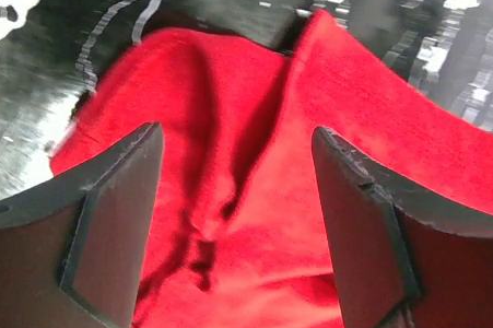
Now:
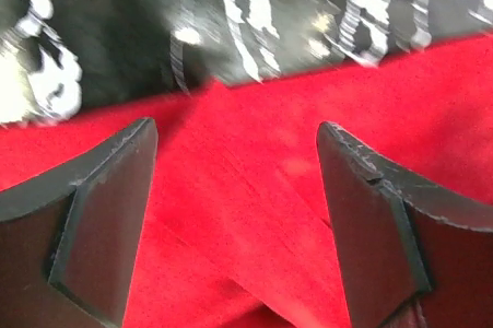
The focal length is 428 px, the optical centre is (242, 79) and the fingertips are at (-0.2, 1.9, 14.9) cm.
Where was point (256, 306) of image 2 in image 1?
[321, 274]
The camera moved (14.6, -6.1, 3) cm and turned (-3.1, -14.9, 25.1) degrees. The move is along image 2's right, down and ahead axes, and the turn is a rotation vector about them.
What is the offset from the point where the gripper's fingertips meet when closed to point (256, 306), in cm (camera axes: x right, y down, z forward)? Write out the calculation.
Match in image 1: (321, 274)
Lens distortion: small
Corrected for the turn = (321, 274) rotated by (3.1, 14.9, -25.1) degrees = (519, 186)
Shift in x = 519 - 256 = 263 px
Pixels from centre = 519 - 242 = 277 px
Depth = (focal length * move right - pixels from centre * move ahead) / shift = (428 * 14.6 - 277 * 3) / 263 = (6248.8 - 831) / 263 = 5417.8 / 263 = 20.6 cm
Right of the camera: about 0.7 cm
Down from the camera: about 11.1 cm
From the fingertips = (right, down, depth) - fingertips = (0.7, 11.1, 20.6) - (-0.2, 1.9, 14.9) = (0.9, 9.2, 5.7) cm
Is that point where the fingertips would close? no
